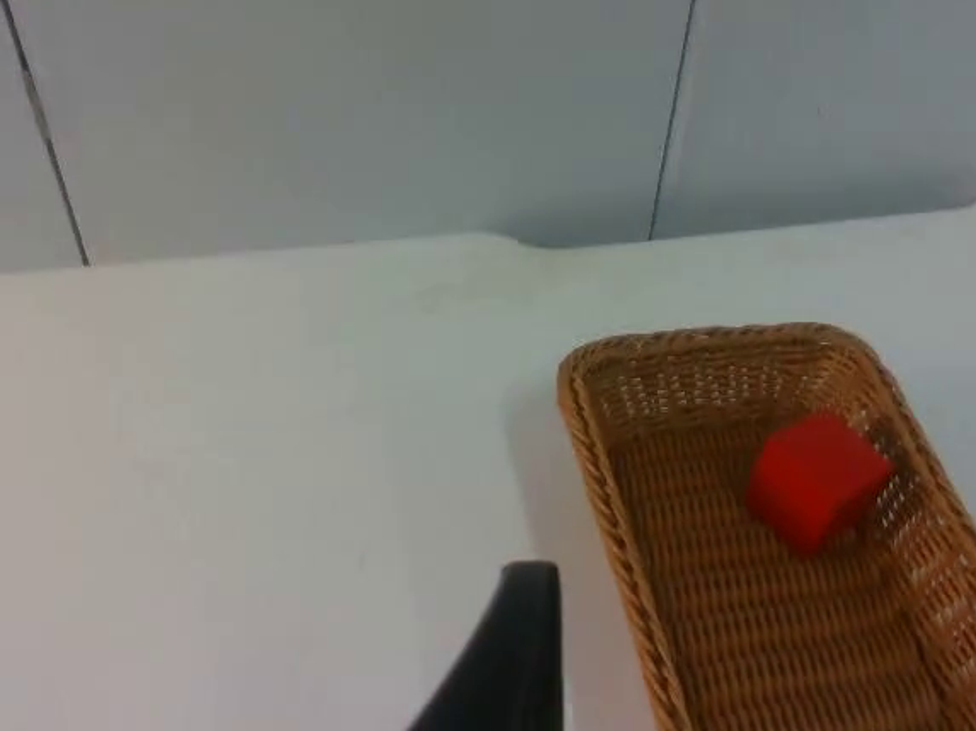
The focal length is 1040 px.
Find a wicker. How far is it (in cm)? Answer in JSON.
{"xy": [895, 629], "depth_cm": 54.4}
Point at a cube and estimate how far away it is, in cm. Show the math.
Position in the image: (820, 476)
Edges: (772, 526), (854, 432)
Size in the image = √((854 − 772)² + (526 − 432)²) = 125 px
True size ≈ 6.7 cm
Depth = focal length × true size ÷ size in the image = 1040 × 6.7 ÷ 125 = 55.7 cm
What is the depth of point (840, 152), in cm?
81.6
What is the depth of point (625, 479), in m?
0.601
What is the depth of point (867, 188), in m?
0.854
